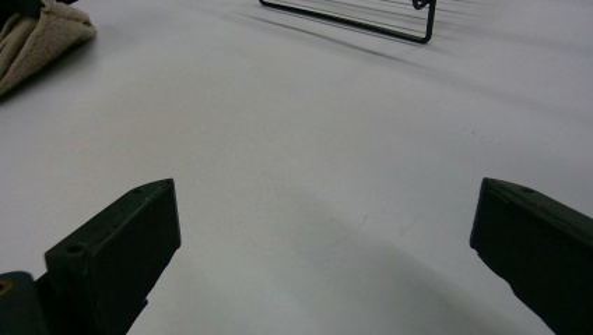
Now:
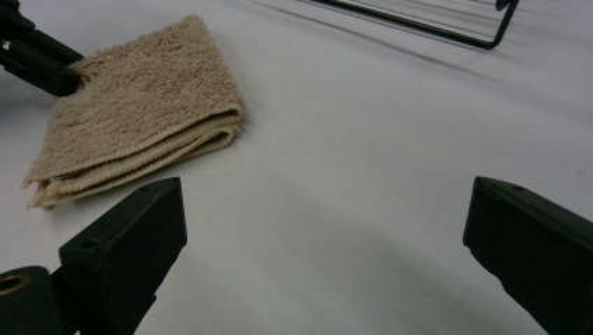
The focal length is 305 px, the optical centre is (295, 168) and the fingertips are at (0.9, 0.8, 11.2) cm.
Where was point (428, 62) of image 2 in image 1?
[372, 55]
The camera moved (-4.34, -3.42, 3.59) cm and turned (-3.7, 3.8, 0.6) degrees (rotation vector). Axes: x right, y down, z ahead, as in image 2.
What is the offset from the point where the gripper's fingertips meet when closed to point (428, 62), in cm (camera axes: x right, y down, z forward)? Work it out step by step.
Match in image 1: (372, 55)
Lens distortion: small
Without the rotation = (372, 55) rotated by (3.7, -3.8, -0.6) degrees = (351, 33)
Parallax in x = 351 - 428 = -77 px
Pixels from centre = 351 - 295 = 56 px
Depth = (focal length * move right - pixels from centre * move ahead) / parallax = (305 * (-4.34) - 56 * 3.59) / (-77) = (-1323.7 - 201.04) / (-77) = -1524.74 / (-77) = 19.8 cm
Right of the camera = (x - centre x) * depth / focal length = (428 - 295) * 19.8 / 305 = 8.6 cm
Down from the camera = (y - centre y) * depth / focal length = (62 - 168) * 19.8 / 305 = -6.9 cm
Offset = (right, down, depth) - fingertips = (8.6, -6.9, 19.8) - (0.9, 0.8, 11.2) = (7.7, -7.7, 8.6) cm
Between the fingers? no
